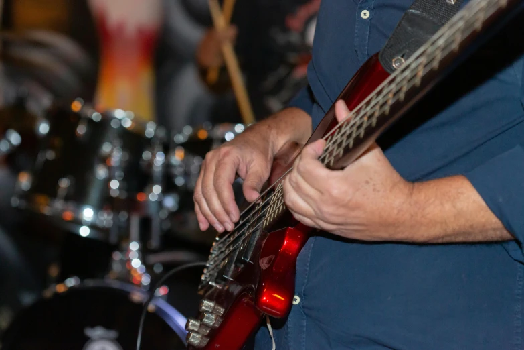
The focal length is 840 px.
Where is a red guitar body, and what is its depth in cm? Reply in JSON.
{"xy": [276, 250], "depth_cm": 96.5}
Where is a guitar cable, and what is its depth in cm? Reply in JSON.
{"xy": [154, 289], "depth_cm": 118.7}
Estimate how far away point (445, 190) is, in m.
0.864
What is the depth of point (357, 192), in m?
0.850
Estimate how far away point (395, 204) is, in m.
0.857
